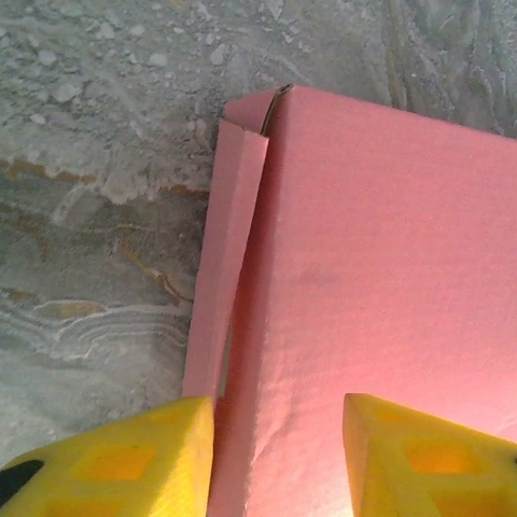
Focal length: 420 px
To aim the arm at the paper box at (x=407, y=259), jog it 39 millimeters to the right and 17 millimeters up.
